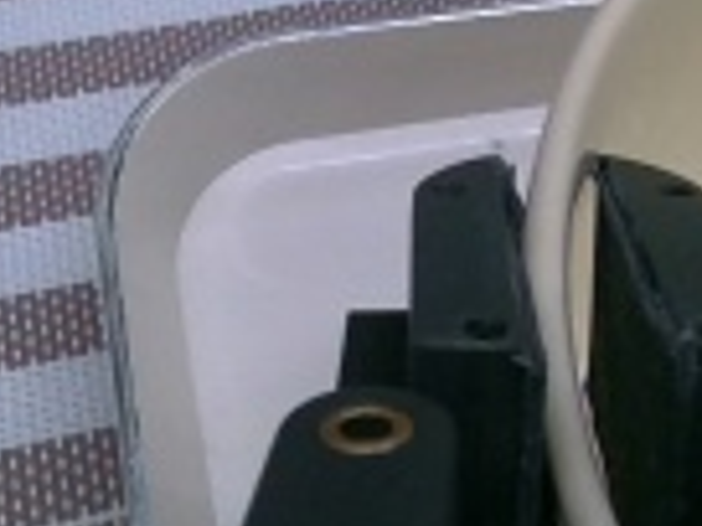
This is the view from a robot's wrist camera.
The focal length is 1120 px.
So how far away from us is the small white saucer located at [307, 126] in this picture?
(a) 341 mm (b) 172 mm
b
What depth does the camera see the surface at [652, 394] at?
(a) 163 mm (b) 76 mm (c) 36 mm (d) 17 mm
b
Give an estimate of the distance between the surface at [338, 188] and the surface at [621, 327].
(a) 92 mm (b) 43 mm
a
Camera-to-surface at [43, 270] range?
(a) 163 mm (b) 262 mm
a
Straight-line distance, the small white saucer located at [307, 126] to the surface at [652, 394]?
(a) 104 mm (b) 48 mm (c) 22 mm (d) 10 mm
a
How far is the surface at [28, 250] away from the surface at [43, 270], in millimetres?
4 mm
